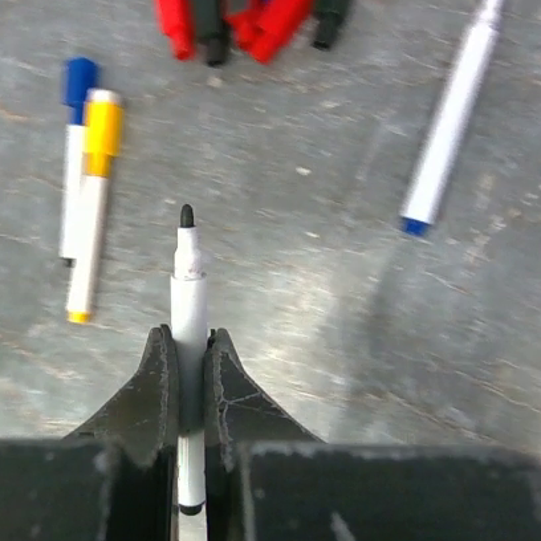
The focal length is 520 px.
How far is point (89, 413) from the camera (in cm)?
26.0
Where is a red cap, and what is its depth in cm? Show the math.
Pixel: (288, 7)
Endpoints: (264, 8), (297, 27)
Apparent size = √((297 − 264)² + (27 − 8)²) = 38 px
Real size ≈ 1.5 cm
Distance from the camera = focal length × real size ÷ apparent size = 520 × 1.5 ÷ 38 = 20.5 cm
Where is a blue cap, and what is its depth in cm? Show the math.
Pixel: (82, 72)
Endpoints: (74, 123), (84, 57)
Apparent size = √((84 − 74)² + (123 − 57)²) = 67 px
Real size ≈ 3.3 cm
Distance from the camera = focal length × real size ÷ apparent size = 520 × 3.3 ÷ 67 = 25.6 cm
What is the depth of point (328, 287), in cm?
20.1
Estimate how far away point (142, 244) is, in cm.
24.6
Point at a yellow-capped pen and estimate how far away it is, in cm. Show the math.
Pixel: (102, 113)
Endpoints: (84, 322), (106, 91)
Apparent size = √((106 − 84)² + (322 − 91)²) = 232 px
Real size ≈ 11.2 cm
Distance from the camera = focal length × real size ÷ apparent size = 520 × 11.2 ÷ 232 = 25.1 cm
